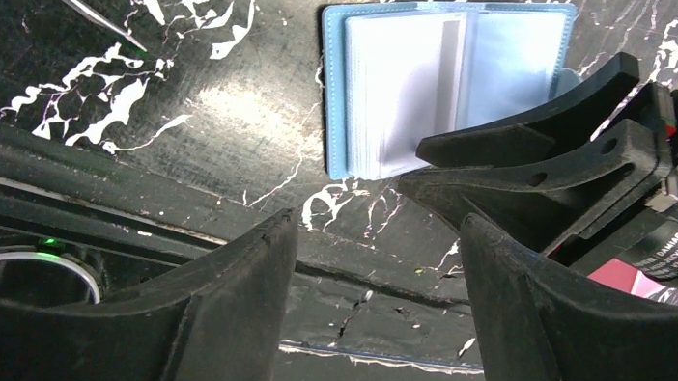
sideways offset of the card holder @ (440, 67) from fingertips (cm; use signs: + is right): 3.7
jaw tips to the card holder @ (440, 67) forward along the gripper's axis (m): 0.128
